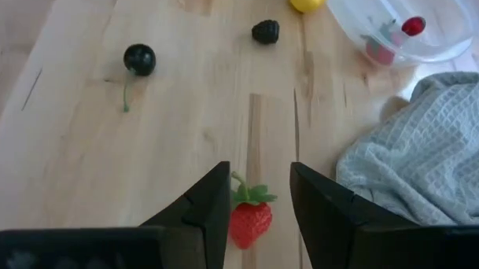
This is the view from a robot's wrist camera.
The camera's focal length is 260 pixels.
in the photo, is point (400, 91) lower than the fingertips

No.

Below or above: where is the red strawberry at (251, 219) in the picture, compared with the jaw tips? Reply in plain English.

The red strawberry at (251, 219) appears below the jaw tips in the picture.

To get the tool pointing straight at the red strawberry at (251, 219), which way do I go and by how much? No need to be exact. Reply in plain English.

Aligning the claw with the red strawberry at (251, 219) in the gripper frame takes 5 mm to the left and 56 mm down.

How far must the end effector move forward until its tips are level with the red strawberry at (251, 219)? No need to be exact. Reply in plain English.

For the fingertips to be even with the red strawberry at (251, 219), the arm must advance 37 mm.

